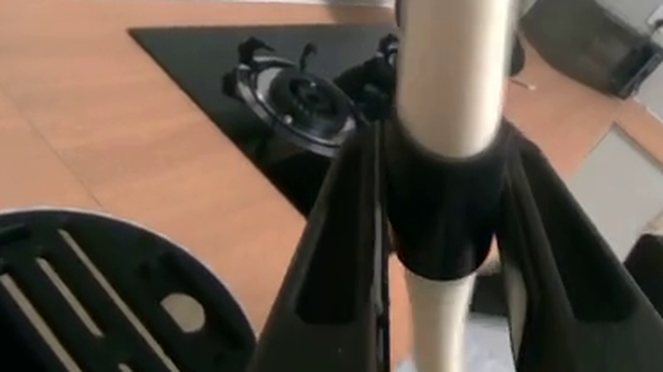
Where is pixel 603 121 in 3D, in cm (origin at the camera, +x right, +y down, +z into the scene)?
(67.4, -16.0, 137.2)

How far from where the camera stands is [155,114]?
0.583 meters

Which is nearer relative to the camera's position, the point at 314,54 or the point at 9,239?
the point at 9,239

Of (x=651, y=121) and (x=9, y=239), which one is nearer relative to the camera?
(x=9, y=239)

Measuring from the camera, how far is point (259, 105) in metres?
0.671

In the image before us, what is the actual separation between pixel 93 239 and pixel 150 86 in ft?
1.262

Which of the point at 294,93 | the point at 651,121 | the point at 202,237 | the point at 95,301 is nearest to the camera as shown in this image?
the point at 95,301

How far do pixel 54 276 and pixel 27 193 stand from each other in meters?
0.258

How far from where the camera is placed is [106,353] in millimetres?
220

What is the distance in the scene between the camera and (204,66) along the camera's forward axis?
2.214 feet

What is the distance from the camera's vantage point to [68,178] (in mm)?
481

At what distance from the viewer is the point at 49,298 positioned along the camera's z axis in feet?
0.732

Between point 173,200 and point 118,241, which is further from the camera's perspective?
point 173,200

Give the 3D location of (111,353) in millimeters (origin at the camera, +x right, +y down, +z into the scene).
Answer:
(-79, 61, 221)

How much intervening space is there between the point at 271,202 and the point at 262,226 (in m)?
0.035

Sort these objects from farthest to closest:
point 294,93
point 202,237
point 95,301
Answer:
point 294,93 → point 202,237 → point 95,301

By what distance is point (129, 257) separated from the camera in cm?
25.4

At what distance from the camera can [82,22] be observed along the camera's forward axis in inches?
24.60

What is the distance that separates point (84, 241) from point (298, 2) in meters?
0.757

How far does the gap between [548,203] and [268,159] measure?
540 mm

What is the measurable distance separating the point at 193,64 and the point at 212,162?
150mm

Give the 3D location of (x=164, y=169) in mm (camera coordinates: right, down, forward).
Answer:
(-147, -15, 539)

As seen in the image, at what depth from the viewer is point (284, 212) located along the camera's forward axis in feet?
1.892
